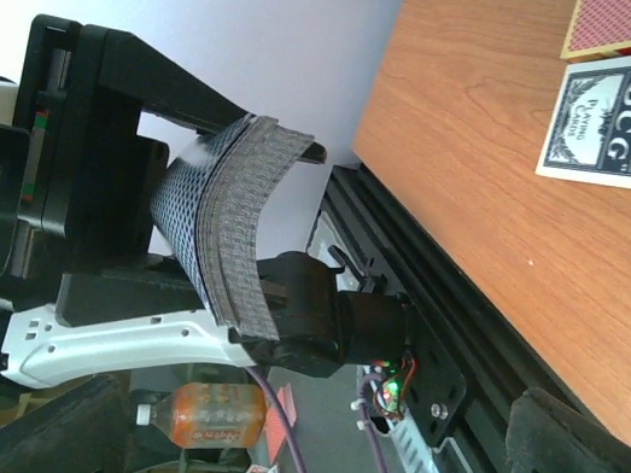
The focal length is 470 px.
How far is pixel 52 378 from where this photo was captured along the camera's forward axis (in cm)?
37.4

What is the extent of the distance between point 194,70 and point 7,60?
0.648ft

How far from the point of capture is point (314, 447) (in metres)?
0.57

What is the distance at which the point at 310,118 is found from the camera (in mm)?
617

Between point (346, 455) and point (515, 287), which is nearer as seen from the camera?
point (515, 287)

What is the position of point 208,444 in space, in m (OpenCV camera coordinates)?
(-0.171, 0.332, 0.746)

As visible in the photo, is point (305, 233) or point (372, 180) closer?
point (372, 180)

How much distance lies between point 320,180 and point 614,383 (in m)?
0.48

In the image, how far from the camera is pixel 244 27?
0.55 metres

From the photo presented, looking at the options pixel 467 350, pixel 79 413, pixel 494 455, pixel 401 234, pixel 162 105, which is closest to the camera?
pixel 79 413

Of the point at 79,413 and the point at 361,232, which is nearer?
the point at 79,413

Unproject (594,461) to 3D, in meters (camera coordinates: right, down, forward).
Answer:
(0.038, 0.031, 0.063)

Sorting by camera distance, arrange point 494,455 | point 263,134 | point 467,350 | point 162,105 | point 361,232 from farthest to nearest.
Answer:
1. point 361,232
2. point 467,350
3. point 494,455
4. point 162,105
5. point 263,134

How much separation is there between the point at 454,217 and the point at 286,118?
30.7 centimetres

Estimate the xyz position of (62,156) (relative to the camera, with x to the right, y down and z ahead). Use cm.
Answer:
(-8.3, -2.6, 15.4)

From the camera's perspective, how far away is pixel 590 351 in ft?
0.82

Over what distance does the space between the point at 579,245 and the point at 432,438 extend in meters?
0.18

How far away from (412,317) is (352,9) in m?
0.38

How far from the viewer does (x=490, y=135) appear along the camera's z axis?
0.35 metres

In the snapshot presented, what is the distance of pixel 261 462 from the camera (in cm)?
72.9

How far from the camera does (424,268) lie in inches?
17.35

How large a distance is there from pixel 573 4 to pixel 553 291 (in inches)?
7.15

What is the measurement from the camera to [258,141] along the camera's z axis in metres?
0.12
